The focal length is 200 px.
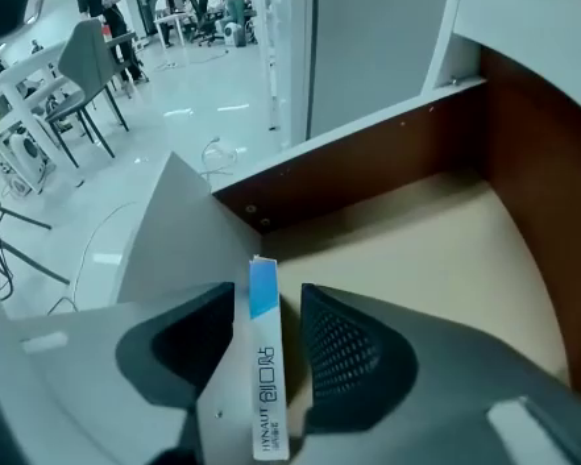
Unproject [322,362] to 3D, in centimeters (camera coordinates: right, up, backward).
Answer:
(1.5, -6.1, -8.7)

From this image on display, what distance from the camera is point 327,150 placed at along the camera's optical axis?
143 mm

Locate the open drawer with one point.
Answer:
(357, 167)

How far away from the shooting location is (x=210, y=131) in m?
1.037

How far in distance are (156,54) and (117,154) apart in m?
3.381

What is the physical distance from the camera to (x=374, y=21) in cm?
27.5

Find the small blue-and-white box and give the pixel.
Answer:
[264,385]

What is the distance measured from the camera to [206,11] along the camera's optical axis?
81.43 inches

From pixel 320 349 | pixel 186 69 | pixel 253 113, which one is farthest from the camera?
pixel 186 69

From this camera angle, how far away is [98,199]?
2.499ft

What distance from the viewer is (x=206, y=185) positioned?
170 mm

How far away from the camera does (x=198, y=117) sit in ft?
3.648

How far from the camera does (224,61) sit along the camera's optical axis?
1791 millimetres

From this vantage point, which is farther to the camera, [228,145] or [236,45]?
[236,45]

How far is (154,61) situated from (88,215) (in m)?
3.201

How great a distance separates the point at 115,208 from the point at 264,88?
1.383m

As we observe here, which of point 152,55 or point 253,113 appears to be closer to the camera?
point 253,113

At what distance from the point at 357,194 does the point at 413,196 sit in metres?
0.056

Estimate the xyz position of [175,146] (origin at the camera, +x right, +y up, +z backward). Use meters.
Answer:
(-0.670, 0.477, -0.965)
